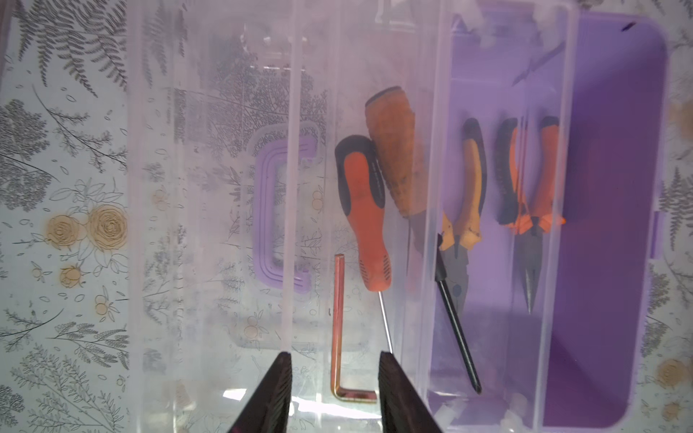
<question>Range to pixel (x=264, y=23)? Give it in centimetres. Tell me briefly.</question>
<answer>Estimated at 21.8 centimetres.</answer>
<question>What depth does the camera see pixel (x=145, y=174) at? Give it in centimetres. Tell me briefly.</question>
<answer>The camera is 22.1 centimetres from pixel (x=145, y=174).</answer>
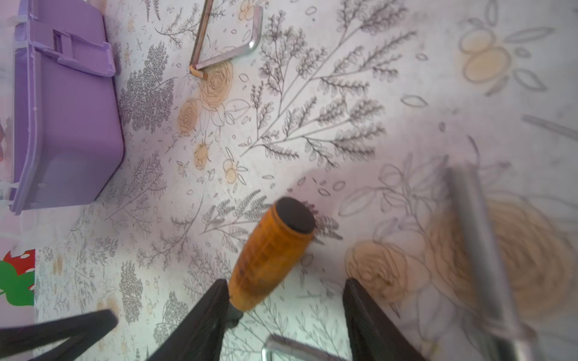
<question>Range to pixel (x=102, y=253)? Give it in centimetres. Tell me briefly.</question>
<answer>Estimated at 27.3 centimetres.</answer>
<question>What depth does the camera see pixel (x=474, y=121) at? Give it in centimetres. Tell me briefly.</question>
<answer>The camera is 7.6 centimetres from pixel (x=474, y=121).</answer>
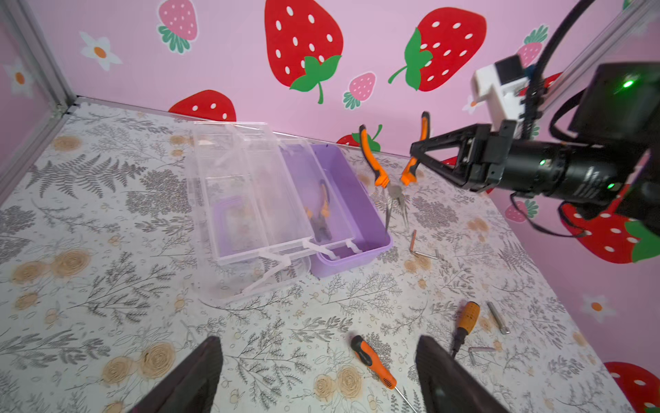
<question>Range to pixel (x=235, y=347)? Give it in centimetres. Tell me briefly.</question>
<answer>Estimated at 32.6 centimetres.</answer>
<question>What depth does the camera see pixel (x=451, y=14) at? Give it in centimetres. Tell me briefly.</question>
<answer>The camera is 49.7 centimetres from pixel (x=451, y=14).</answer>
